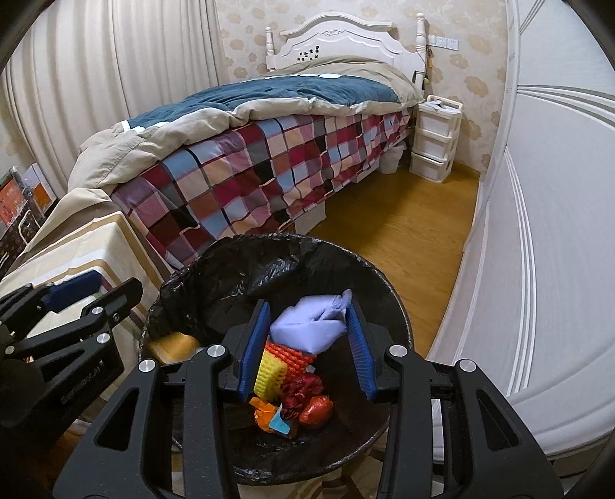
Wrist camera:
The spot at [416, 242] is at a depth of 107 centimeters.
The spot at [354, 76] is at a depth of 114 centimeters.
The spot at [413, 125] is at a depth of 136 centimeters.
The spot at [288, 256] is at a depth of 29 centimeters.
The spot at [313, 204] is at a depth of 85 centimeters.
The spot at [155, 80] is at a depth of 132 centimeters.
